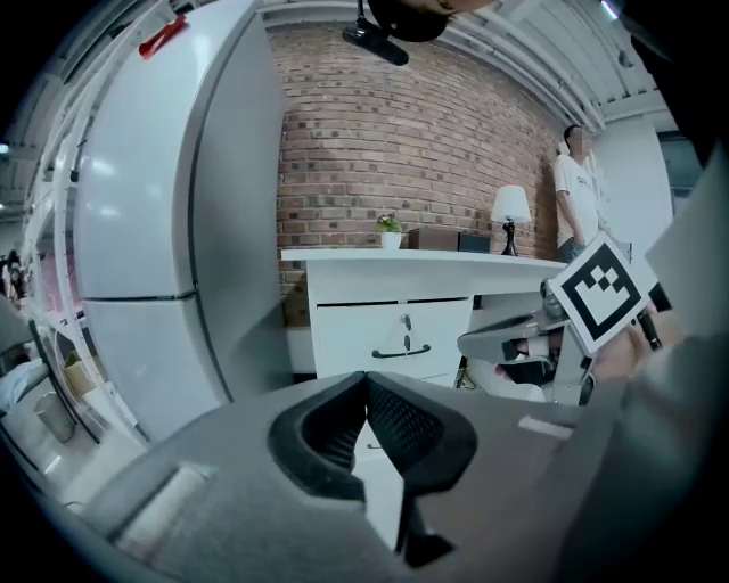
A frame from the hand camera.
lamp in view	yes
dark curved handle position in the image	392,355
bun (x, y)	no bun in view
